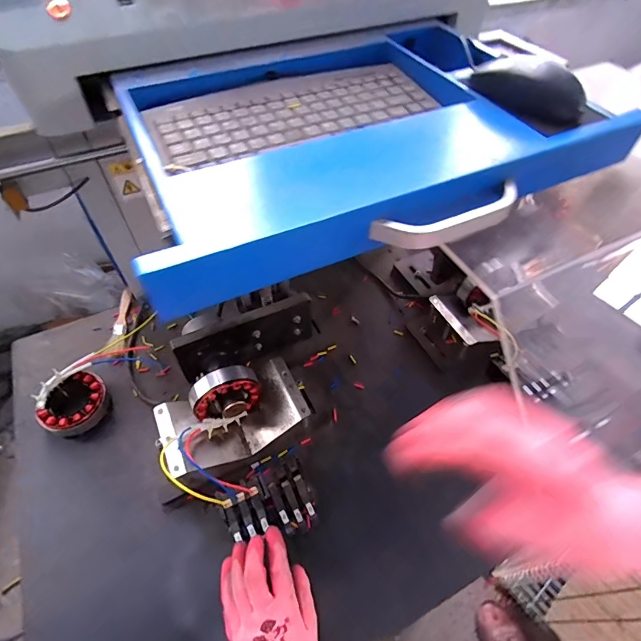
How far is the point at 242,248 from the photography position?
282mm

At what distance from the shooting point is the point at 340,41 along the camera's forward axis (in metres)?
0.485

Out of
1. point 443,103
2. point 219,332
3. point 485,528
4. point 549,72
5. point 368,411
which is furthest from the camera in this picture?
point 368,411

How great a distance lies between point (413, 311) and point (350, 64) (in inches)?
15.05

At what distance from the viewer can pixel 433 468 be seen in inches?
9.06

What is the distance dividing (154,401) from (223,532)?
0.218 meters

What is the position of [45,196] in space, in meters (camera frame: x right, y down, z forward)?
(-0.351, -0.159, 0.515)

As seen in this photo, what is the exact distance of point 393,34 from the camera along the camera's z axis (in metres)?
0.499

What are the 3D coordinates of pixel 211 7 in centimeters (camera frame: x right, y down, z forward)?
(-11.3, -32.5, 41.8)

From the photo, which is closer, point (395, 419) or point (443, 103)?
point (443, 103)

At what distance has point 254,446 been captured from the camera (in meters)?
0.526

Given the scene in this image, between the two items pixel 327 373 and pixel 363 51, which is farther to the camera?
pixel 327 373

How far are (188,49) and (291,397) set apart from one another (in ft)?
1.367

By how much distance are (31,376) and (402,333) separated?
58.9 centimetres

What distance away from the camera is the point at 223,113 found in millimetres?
407

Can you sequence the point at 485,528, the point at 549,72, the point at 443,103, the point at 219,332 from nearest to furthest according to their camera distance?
the point at 485,528
the point at 549,72
the point at 443,103
the point at 219,332

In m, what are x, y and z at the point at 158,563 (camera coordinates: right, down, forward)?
(-0.190, 0.285, 0.473)

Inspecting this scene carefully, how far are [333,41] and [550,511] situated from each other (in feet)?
1.715

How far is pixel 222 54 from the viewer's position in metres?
0.442

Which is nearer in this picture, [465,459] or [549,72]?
[465,459]

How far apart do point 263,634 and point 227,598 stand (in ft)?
0.164

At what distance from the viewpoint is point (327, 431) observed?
1.875ft

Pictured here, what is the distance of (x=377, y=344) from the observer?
666 millimetres
